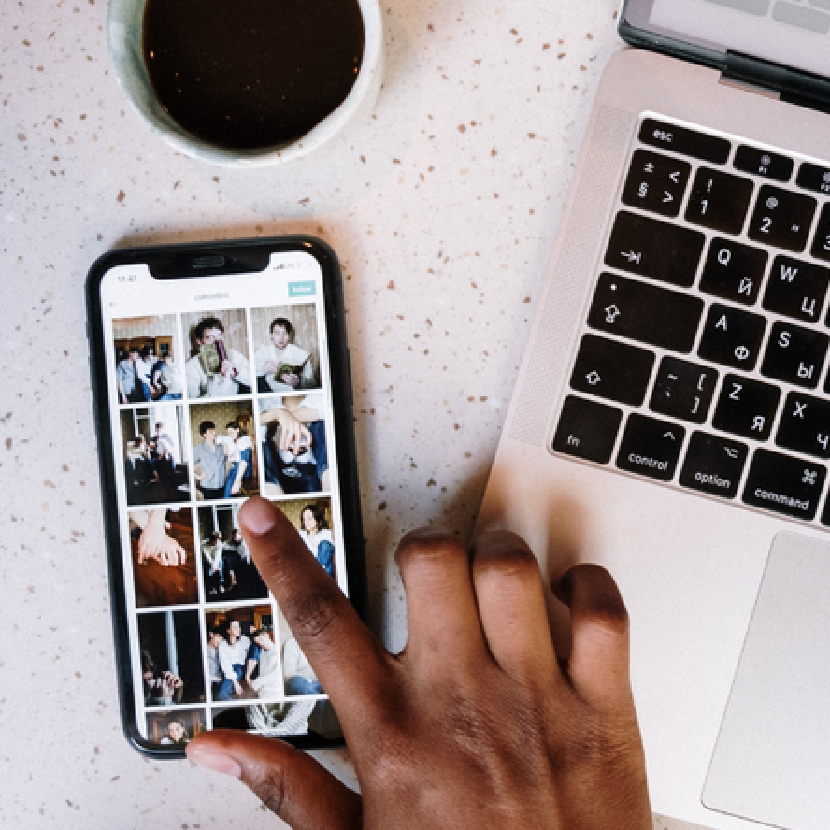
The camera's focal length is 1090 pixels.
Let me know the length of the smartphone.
My estimate is 14.2cm.

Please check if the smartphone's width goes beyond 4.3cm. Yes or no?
Yes

